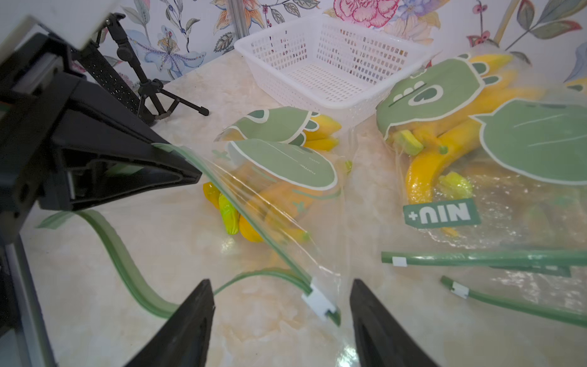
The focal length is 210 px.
Using depth, how far is the point at [261, 328] from the point at [42, 168], in cm? Leave out the unit.
Answer:
23.7
How far from the camera would you say the point at [42, 168] is, in cm? Leave out the unit.
Answer:
8.7
From the camera, how far is the point at [360, 185], in cm? Leave out the unit.
Answer:
35.5
Depth of the point at [261, 328] from the viewer, in cm? Leave out the unit.
Answer:
24.8
Depth to the point at [196, 274], please. Answer in cm. Leave out the unit.
Answer:
28.5
From this vantage point, how far off is the point at [54, 332], in cm? Leave out the unit.
Answer:
25.1
